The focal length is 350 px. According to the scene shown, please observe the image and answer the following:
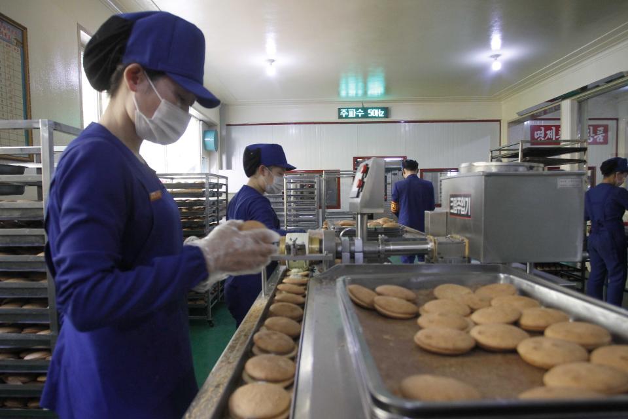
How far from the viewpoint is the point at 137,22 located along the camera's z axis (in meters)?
0.89

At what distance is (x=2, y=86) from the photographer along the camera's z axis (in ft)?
7.64

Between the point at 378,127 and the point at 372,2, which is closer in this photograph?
the point at 372,2

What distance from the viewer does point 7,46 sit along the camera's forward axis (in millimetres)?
2381

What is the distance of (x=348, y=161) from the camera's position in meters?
7.73

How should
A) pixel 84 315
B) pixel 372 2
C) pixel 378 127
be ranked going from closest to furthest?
1. pixel 84 315
2. pixel 372 2
3. pixel 378 127

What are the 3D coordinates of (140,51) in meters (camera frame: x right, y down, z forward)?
(-0.43, -0.40, 0.88)

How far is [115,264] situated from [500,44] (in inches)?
223

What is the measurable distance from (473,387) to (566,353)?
22 cm

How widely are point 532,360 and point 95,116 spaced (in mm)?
4137

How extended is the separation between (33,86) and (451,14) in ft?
13.7

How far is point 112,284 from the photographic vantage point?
0.70m

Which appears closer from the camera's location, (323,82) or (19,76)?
(19,76)

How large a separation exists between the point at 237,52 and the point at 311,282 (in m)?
4.64

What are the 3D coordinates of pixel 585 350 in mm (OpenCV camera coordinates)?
(575, 299, 745)

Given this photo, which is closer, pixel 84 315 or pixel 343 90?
pixel 84 315

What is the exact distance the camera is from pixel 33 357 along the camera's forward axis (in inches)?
79.0

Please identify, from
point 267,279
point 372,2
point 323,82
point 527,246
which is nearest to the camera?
point 527,246

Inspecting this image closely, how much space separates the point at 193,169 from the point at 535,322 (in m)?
6.73

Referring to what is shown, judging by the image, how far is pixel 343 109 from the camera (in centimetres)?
753

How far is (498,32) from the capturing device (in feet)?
14.8

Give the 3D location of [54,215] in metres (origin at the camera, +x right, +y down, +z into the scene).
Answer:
(-0.60, 0.01, 0.82)

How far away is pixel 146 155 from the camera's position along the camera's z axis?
495cm
